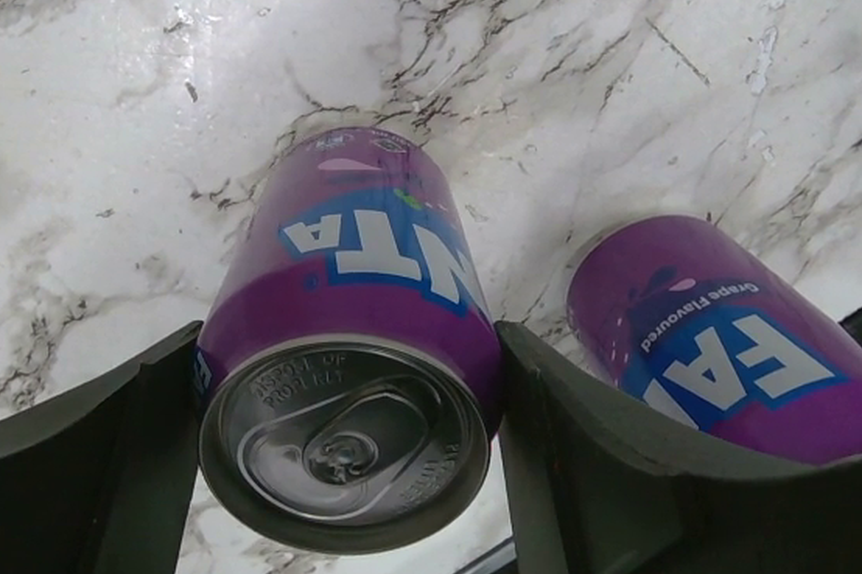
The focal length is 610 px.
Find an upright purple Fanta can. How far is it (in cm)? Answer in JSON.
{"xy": [347, 346], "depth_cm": 10.2}
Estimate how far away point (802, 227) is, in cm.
22.5
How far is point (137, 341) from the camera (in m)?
0.239
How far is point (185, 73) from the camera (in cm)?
19.3
